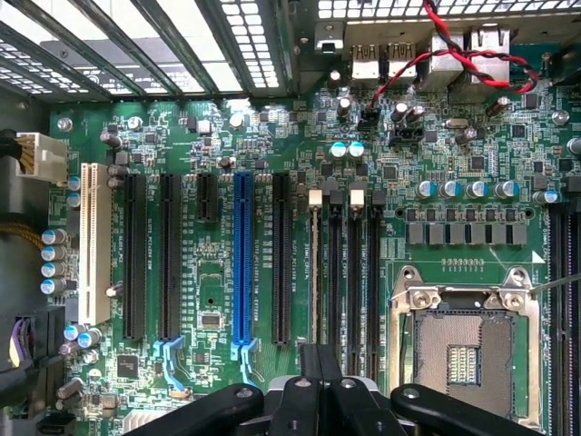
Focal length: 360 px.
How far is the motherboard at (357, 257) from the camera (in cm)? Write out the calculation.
True size ≈ 27.5 cm
Edges: (47, 260), (568, 255)
Size in pixels = √((568 − 47)² + (260 − 255)²) = 521 px
Distance from the camera = focal length × true size / size in pixels = 360 × 27.5 / 521 = 19.0 cm
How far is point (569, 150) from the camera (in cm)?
18.4
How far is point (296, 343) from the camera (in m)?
0.193
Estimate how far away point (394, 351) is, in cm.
18.8
